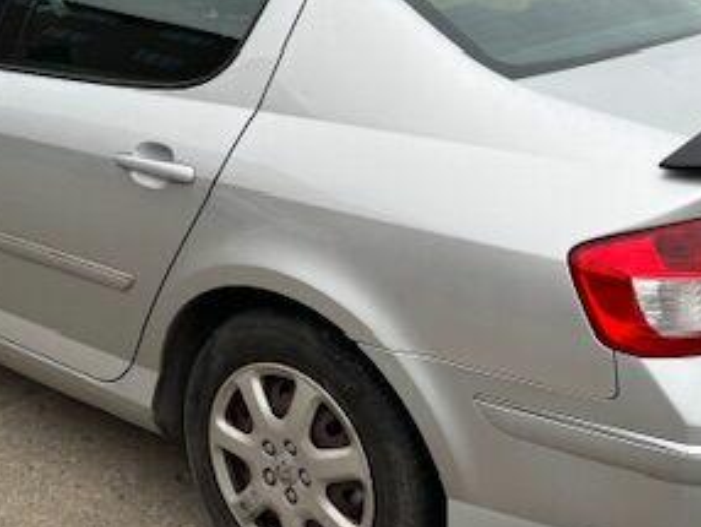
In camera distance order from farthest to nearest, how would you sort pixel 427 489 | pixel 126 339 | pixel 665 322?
pixel 126 339
pixel 427 489
pixel 665 322

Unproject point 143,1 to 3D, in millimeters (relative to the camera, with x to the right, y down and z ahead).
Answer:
(-480, -608, 2684)

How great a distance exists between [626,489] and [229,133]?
3.45 ft

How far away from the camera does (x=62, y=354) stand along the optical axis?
2.89 meters

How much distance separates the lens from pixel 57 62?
2.78 m

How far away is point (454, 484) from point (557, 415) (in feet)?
0.92

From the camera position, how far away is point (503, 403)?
2.04 metres

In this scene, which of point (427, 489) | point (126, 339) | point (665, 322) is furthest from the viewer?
point (126, 339)

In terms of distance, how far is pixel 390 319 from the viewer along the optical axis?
2.13m

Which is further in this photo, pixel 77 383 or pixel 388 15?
pixel 77 383

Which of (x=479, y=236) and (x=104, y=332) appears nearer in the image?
(x=479, y=236)

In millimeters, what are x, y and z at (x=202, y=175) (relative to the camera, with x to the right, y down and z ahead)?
(-307, -183, 2404)

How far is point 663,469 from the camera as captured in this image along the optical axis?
6.24 ft

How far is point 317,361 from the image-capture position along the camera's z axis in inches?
89.8

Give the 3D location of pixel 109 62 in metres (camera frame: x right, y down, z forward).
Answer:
(-0.56, -0.47, 2.68)

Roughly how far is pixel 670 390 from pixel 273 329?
0.82 meters

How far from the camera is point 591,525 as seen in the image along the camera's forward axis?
6.66 ft

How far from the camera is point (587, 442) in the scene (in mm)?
1963

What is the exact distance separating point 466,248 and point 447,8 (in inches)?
24.3

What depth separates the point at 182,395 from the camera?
105 inches

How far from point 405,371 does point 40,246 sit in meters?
1.10

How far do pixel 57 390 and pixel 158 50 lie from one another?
107cm

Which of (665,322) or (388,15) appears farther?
(388,15)
